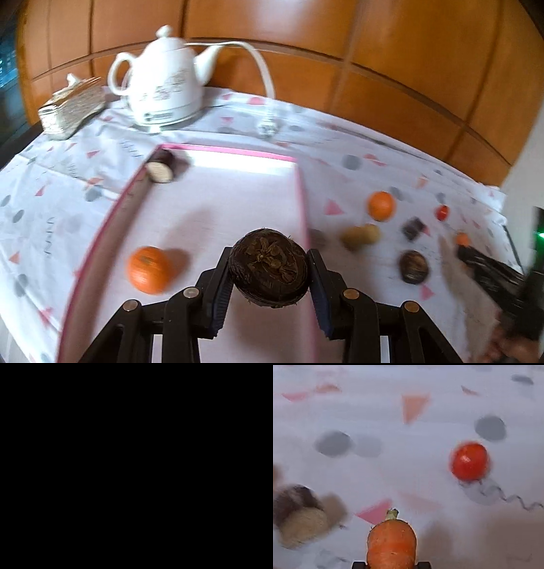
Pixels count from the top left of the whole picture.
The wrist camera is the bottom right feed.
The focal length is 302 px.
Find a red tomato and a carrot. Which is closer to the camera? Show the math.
Red tomato: at (468, 462), depth ≈ 21.5 cm
Carrot: at (390, 565), depth ≈ 11.4 cm
Comparison: 11.4 < 21.5
Answer: carrot
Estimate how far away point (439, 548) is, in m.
0.18
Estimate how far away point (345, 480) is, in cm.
22.6
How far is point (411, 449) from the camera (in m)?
0.25
